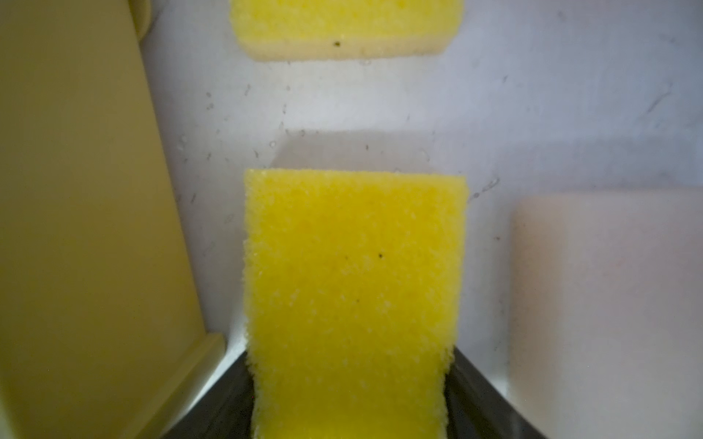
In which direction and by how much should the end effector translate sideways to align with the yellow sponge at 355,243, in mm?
right 2 millimeters
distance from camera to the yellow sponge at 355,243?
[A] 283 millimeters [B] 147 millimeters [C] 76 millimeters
[C] 76 millimeters
